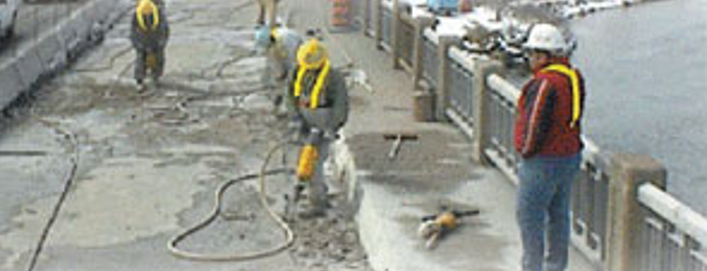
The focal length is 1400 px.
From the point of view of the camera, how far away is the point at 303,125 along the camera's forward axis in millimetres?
12530

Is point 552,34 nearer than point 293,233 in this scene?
Yes

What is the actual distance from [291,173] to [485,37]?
196ft

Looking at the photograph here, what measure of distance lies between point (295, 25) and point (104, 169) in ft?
56.9

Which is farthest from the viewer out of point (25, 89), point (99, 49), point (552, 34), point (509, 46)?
point (509, 46)

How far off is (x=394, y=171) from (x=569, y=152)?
4.47 metres

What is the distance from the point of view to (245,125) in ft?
59.5

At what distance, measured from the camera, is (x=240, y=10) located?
3731cm

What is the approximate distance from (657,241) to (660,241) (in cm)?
5

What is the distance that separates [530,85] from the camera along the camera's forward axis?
899 centimetres

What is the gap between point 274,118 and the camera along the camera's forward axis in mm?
18595

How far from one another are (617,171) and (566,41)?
896 millimetres

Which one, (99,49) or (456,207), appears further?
(99,49)

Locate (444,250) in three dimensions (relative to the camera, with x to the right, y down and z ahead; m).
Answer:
(0.67, 0.85, 10.47)

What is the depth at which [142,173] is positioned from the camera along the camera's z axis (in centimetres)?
1501

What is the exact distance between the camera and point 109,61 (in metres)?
25.7

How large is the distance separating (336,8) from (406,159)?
15570mm

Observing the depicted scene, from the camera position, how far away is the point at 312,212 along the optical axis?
13.0m

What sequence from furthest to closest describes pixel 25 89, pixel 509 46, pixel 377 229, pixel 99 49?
pixel 509 46 > pixel 99 49 > pixel 25 89 > pixel 377 229

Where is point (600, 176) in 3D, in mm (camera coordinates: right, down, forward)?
(1667, 277, 9677)

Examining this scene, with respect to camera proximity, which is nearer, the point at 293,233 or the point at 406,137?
the point at 293,233

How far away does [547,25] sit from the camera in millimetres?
8598

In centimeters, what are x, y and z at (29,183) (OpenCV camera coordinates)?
(-339, 50, 1445)
